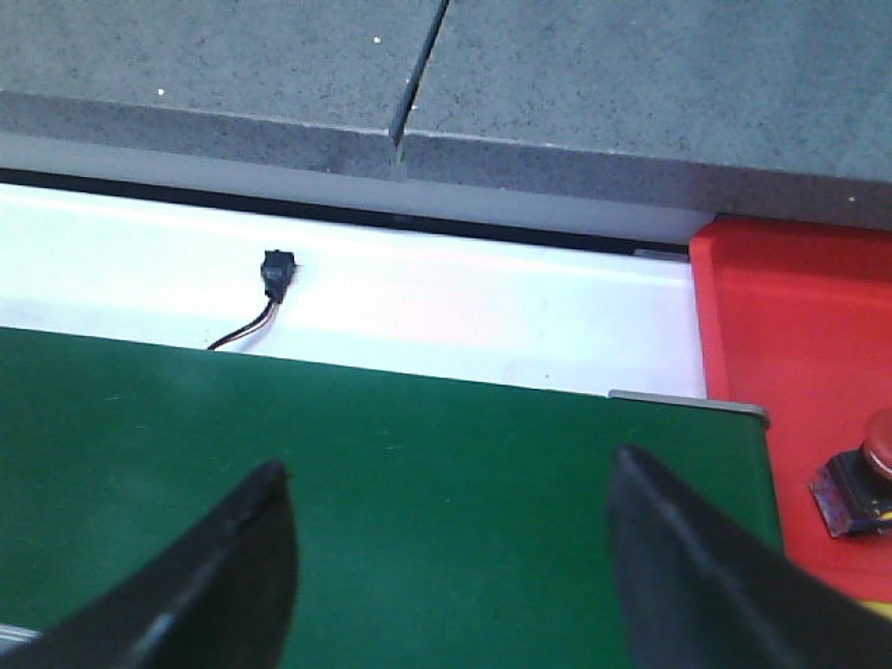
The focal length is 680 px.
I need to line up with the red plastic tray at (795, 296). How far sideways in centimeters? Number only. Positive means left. -23.9
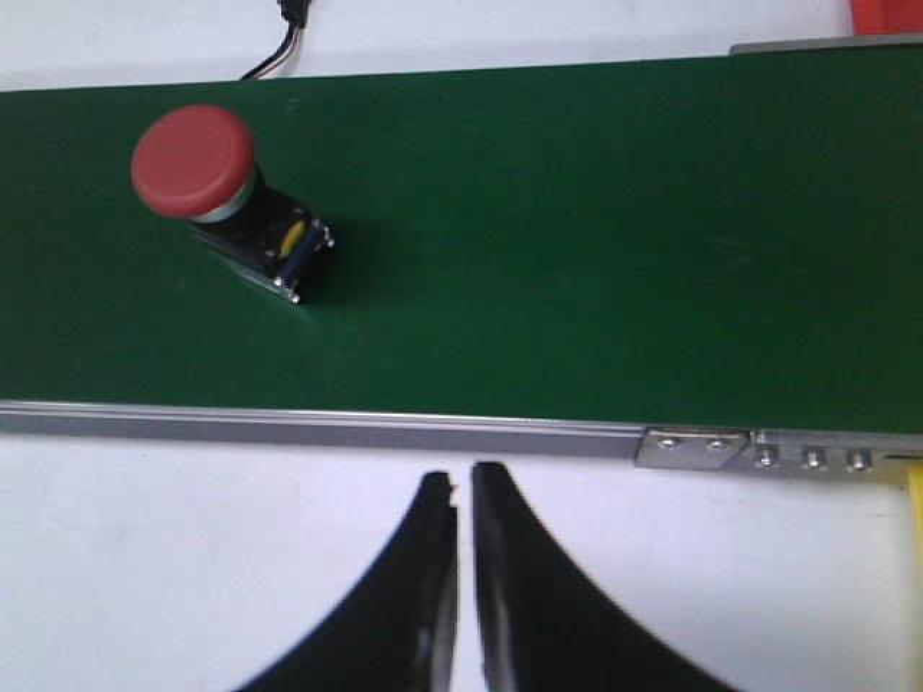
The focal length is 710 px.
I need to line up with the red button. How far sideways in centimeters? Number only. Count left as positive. +7.9
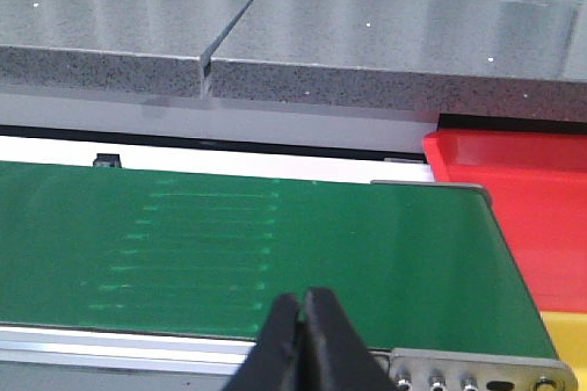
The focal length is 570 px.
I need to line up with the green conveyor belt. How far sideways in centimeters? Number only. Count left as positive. +14.1
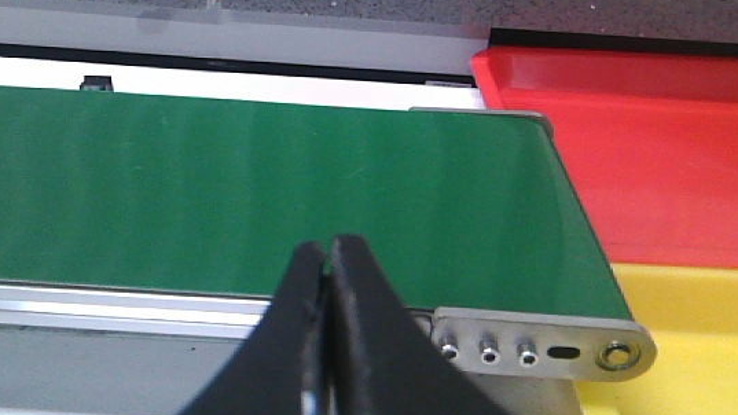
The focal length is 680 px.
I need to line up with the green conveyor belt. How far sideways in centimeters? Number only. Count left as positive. +10.5
